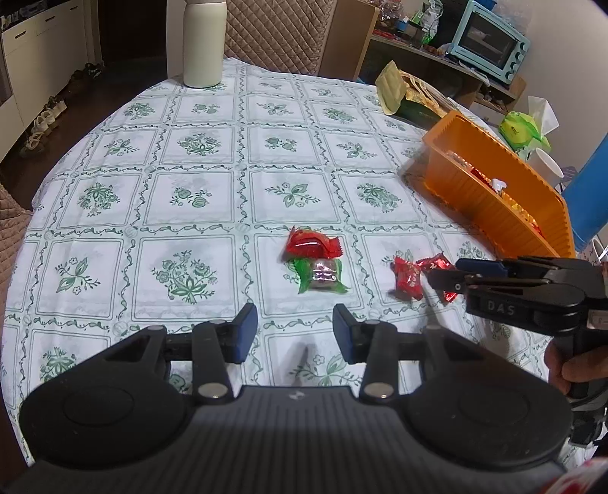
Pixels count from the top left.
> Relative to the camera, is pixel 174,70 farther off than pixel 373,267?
yep
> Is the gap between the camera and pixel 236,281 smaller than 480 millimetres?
yep
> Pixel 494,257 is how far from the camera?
292 millimetres
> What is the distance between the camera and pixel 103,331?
171 millimetres
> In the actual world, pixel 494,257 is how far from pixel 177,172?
385 millimetres
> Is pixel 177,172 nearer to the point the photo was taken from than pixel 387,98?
yep
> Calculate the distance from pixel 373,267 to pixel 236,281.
121 millimetres
